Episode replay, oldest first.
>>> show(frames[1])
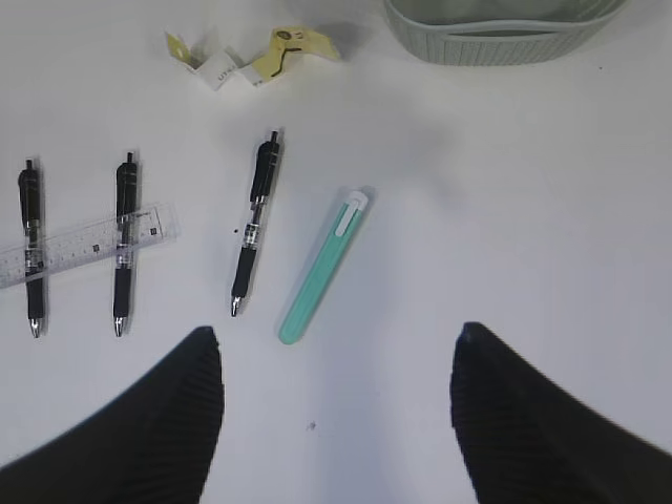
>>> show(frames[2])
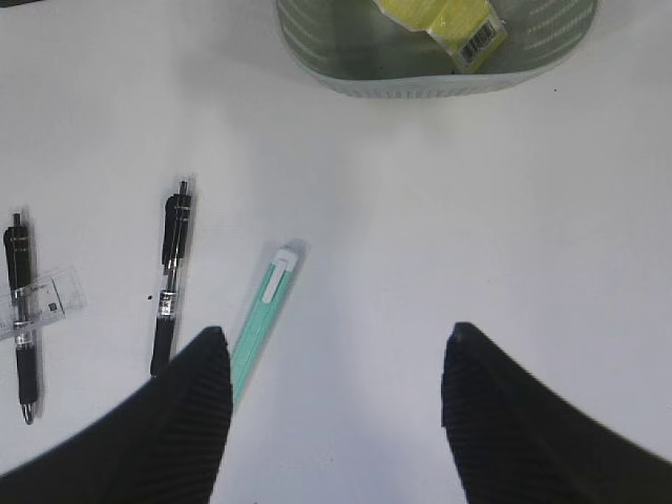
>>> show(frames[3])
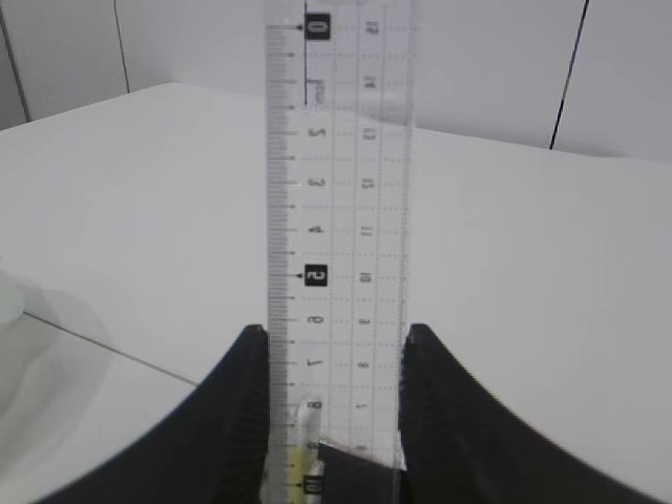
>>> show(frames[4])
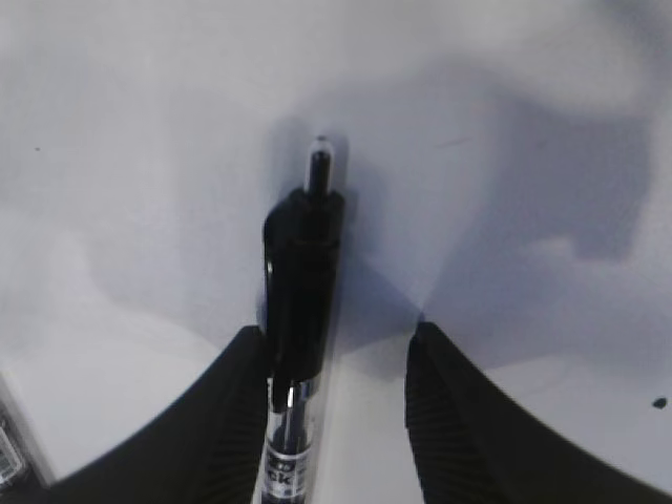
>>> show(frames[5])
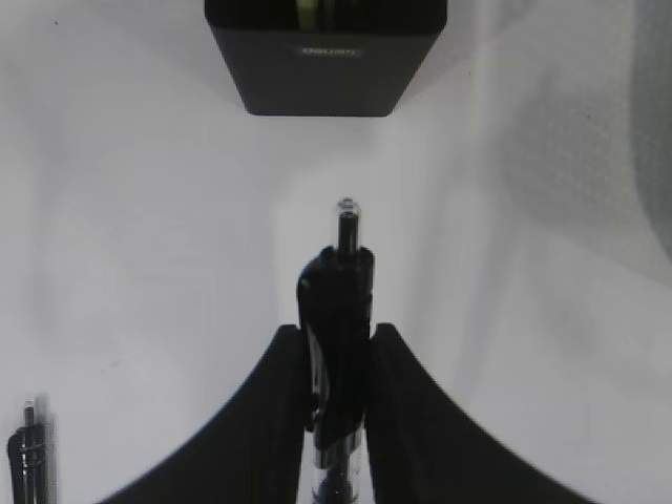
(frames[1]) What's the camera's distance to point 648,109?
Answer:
Relative to the camera, point 648,109 sits at a depth of 36.5 centimeters.
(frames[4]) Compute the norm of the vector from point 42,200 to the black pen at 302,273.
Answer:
The distance of point 42,200 from the black pen at 302,273 is about 5.9 centimeters.
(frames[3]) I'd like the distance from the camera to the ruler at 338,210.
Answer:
The camera sees the ruler at 338,210 at a depth of 10.9 centimeters.
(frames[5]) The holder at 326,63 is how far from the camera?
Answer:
Along the camera's viewing axis, the holder at 326,63 is 18.3 centimeters out.
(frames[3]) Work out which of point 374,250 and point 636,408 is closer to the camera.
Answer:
Between point 374,250 and point 636,408, the lens is nearest to point 374,250.
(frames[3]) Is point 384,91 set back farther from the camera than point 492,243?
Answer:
no
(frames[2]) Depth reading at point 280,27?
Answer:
The camera sees point 280,27 at a depth of 24.2 centimeters.
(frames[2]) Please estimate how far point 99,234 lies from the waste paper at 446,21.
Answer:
The estimated distance from the waste paper at 446,21 to point 99,234 is 26.6 centimeters.
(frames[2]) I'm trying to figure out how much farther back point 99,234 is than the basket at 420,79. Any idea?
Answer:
Depth-wise, point 99,234 exceeds the basket at 420,79 by 13.1 centimeters.
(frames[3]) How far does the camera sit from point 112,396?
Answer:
Point 112,396 appears at a camera distance of 31.2 centimeters.
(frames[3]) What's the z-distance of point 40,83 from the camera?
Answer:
The depth of point 40,83 is 112.0 centimeters.
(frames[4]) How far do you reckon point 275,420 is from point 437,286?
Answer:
The actual distance between point 275,420 and point 437,286 is close to 5.0 centimeters.
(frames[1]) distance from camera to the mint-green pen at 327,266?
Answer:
Measured from the camera, the mint-green pen at 327,266 is 38.5 centimeters away.
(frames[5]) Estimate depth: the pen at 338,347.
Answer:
The pen at 338,347 appears at a camera distance of 10.5 centimeters.
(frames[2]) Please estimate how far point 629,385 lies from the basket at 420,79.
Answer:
Measured point to point, point 629,385 and the basket at 420,79 are 23.7 centimeters apart.
